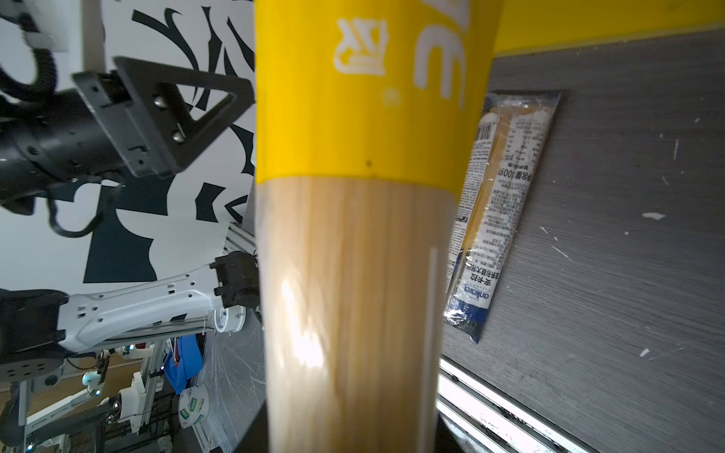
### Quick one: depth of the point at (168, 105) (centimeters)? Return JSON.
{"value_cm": 17.3}

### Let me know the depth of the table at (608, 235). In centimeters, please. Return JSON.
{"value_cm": 24.6}

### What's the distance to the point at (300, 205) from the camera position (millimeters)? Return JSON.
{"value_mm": 53}

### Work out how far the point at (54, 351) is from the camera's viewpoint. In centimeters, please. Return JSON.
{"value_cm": 34.2}

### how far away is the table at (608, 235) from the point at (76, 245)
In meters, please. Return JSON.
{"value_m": 0.875}

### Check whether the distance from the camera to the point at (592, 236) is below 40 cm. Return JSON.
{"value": true}

